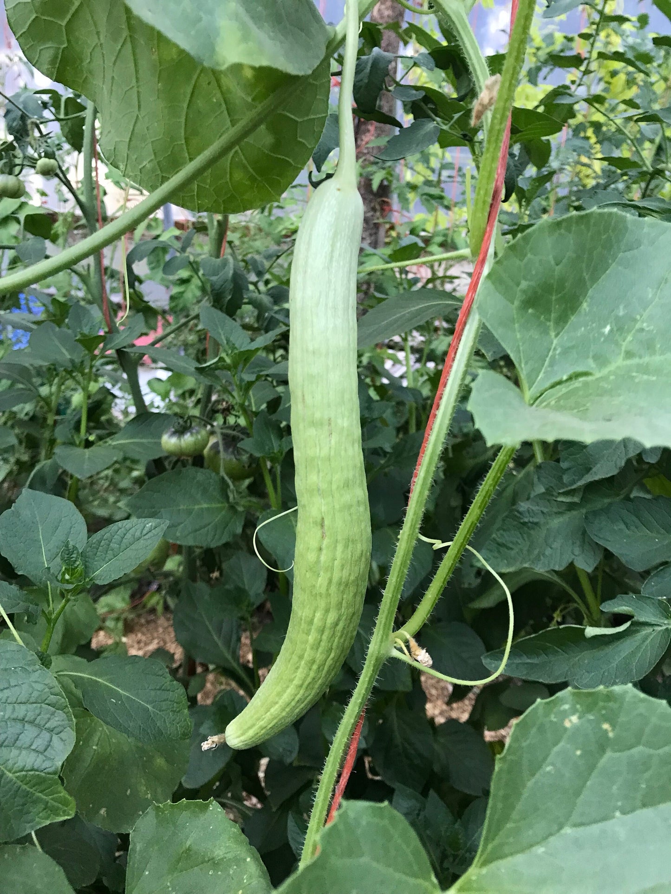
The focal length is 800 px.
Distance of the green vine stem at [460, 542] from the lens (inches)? 19.3
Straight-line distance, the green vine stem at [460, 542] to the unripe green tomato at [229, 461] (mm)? 419
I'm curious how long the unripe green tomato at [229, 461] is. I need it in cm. 6.0
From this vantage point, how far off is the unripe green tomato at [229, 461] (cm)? 86.2
